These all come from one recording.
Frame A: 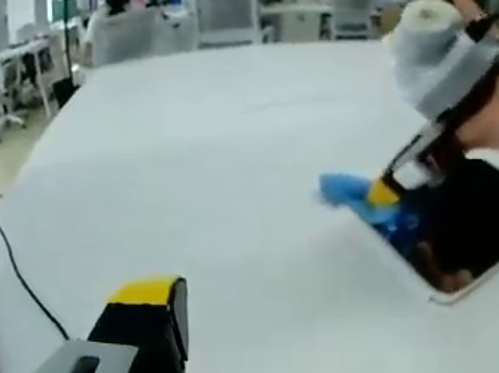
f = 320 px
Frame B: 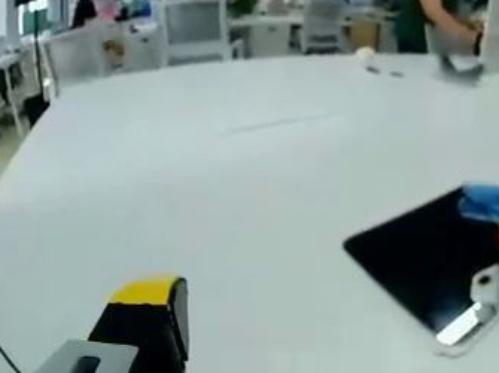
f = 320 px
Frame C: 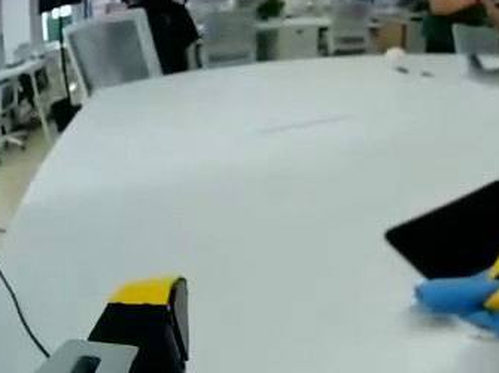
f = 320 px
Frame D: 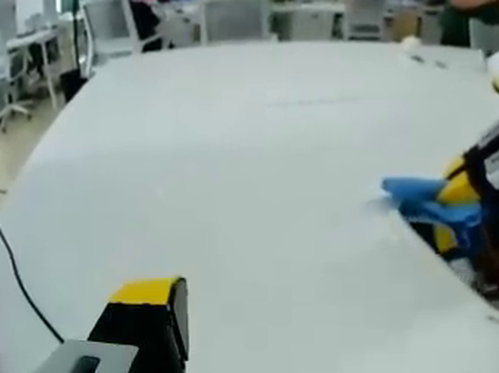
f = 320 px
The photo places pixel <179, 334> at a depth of 3.9 inches.
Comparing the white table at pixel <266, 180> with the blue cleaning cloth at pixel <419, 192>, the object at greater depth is the white table.
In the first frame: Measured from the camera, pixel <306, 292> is 9.8 inches away.
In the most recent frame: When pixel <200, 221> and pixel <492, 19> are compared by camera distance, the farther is pixel <492, 19>.
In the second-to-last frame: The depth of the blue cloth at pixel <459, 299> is 7.7 inches.
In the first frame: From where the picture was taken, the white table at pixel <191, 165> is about 16.9 inches away.
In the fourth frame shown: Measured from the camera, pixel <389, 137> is 17.1 inches away.
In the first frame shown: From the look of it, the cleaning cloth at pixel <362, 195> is 12.5 inches from the camera.
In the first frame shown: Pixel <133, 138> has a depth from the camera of 20.1 inches.
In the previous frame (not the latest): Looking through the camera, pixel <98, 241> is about 13.9 inches away.
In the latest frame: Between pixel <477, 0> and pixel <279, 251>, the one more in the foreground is pixel <279, 251>.
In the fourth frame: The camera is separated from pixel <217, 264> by 10.7 inches.
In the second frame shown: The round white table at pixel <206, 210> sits 14.7 inches from the camera.
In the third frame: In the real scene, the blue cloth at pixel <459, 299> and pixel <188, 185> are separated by 14.0 inches, point to point.
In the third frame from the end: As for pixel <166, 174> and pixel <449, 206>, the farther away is pixel <166, 174>.
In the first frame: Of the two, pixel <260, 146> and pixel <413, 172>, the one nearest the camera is pixel <413, 172>.
